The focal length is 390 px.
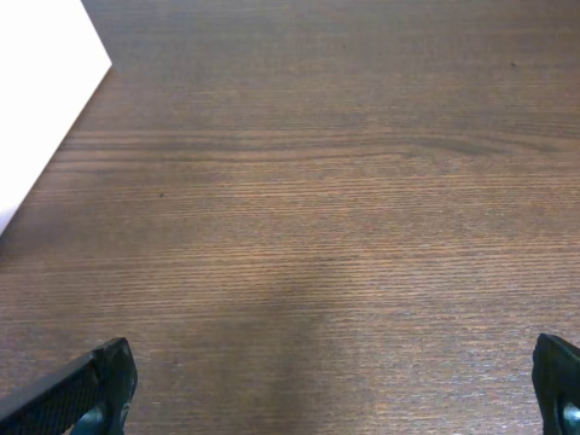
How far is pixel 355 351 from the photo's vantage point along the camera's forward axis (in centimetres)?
19.0

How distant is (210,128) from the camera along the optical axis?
0.907 ft

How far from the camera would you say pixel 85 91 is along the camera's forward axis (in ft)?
0.95

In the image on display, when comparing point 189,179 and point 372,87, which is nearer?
point 189,179

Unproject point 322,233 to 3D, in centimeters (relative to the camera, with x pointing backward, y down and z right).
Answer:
(-22.6, 0.9, 1.9)

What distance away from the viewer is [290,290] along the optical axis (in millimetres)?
209

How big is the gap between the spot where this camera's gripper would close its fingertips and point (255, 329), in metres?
0.11

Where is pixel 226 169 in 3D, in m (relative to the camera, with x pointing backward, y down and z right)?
(-0.256, -0.031, -0.040)

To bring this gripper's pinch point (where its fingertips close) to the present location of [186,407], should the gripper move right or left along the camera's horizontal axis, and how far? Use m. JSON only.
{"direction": "left", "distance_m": 0.054}

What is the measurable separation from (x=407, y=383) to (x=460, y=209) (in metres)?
0.11

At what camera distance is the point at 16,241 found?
0.24 m

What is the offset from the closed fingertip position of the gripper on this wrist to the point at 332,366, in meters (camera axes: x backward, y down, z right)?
(-0.092, 0.037, 0.013)

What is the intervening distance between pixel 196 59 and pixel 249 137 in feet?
0.32

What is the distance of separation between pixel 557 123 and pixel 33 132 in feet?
1.13

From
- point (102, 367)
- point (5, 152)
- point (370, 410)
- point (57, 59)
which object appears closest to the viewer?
point (102, 367)

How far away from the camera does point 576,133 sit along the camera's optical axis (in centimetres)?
25.8

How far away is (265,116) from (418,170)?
4.46 inches

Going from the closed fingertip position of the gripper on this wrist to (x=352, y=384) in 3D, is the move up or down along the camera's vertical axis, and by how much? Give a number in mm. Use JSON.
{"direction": "down", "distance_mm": 44}

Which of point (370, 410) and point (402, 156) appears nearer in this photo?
point (370, 410)

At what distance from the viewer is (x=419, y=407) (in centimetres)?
17.4

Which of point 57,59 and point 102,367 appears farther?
point 57,59

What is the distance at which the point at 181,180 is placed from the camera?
0.25 m

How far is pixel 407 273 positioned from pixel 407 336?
1.36 inches

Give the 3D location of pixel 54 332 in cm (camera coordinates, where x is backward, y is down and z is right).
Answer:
(-20.5, 5.8, -11.7)

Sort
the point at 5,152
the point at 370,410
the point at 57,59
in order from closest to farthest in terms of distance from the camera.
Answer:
the point at 370,410
the point at 5,152
the point at 57,59

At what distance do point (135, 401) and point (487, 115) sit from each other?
27.9 cm

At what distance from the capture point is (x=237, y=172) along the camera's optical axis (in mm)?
254
